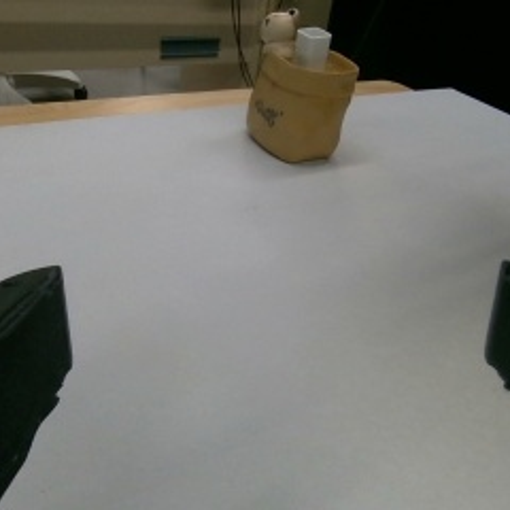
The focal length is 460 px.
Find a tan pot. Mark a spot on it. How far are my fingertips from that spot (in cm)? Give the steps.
Where the fingertips would meet: at (269, 285), depth ≈ 11.4 cm
Tan pot: at (300, 100), depth ≈ 35.2 cm
Forward = object depth - fingertip depth = 35.2 - 11.4 = 23.8 cm
Right of the fingertips ≈ 4.4 cm
Down from the fingertips ≈ -12.5 cm
Straight-line distance = √(forward² + right² + down²) = √(23.8² + 4.4² + (-12.5)²) = 27.2 cm
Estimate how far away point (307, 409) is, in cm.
19.8
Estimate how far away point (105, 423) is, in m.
0.182
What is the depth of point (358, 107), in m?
0.519
